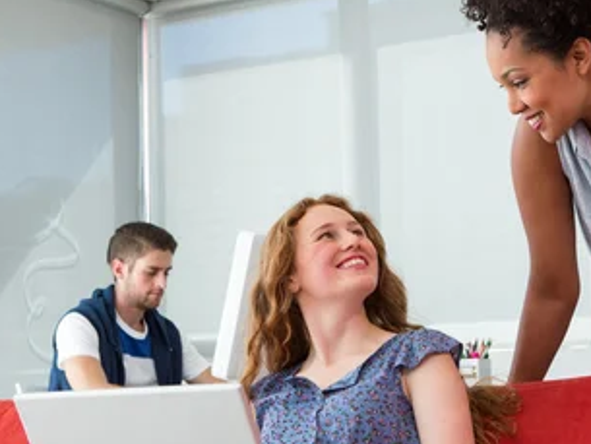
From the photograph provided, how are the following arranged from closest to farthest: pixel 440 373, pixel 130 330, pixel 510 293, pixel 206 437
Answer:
pixel 206 437
pixel 440 373
pixel 130 330
pixel 510 293

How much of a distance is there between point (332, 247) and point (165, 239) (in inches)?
72.6

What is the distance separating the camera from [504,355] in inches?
213

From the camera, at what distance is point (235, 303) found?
110 inches

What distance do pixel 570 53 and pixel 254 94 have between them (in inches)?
176

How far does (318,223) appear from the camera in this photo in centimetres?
226

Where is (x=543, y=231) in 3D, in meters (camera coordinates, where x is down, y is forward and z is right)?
(0.02, 2.19, 0.40)

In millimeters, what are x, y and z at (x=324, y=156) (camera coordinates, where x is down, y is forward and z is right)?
(-294, 6124, 130)

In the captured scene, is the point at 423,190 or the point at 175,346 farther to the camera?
the point at 423,190

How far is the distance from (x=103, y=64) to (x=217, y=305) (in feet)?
4.07

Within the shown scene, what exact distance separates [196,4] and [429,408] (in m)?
4.76

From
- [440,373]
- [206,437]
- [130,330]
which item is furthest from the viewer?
[130,330]

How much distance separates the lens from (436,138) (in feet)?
19.0

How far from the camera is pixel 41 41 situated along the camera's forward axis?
6.10 m

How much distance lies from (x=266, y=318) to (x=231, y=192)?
161 inches

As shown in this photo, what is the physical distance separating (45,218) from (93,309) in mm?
2244

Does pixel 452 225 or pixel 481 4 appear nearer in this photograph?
pixel 481 4

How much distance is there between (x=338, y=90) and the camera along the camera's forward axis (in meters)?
6.13

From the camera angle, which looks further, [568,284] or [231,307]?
[231,307]

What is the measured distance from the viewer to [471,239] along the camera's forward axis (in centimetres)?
567

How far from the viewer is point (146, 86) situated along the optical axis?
6670mm

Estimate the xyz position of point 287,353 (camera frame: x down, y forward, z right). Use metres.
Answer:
(0.22, 2.28, -0.01)

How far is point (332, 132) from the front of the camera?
6.11 meters
